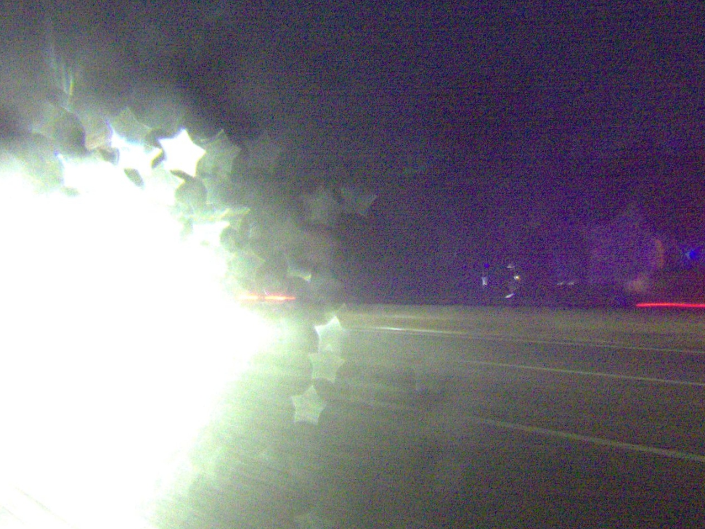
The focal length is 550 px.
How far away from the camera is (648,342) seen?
12.3 meters

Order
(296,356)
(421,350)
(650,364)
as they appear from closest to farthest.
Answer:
(650,364)
(296,356)
(421,350)

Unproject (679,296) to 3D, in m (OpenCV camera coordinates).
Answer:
(12.11, 1.16, 20.41)

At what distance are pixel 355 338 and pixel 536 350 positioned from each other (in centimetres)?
535

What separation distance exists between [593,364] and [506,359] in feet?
4.79

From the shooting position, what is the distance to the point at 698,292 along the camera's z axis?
20036mm

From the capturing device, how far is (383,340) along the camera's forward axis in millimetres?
14091

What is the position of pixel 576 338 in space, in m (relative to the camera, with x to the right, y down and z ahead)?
(5.47, 1.75, 13.44)

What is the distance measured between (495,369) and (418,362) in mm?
1405

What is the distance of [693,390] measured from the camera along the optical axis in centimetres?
741

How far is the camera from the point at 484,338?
14328mm

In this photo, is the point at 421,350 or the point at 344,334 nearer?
the point at 421,350

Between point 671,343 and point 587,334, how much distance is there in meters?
1.79

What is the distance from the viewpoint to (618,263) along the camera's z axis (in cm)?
3911

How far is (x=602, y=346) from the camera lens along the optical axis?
12.9m

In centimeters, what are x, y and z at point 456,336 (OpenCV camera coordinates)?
(284, 191, 1500)

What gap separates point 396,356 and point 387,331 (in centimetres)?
626

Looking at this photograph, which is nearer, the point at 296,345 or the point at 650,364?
the point at 650,364

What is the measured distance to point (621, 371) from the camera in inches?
341

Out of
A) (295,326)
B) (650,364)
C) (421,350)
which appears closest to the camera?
(650,364)

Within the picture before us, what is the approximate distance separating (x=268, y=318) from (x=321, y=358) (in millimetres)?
10466

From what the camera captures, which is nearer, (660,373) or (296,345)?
(660,373)

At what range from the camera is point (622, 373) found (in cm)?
846
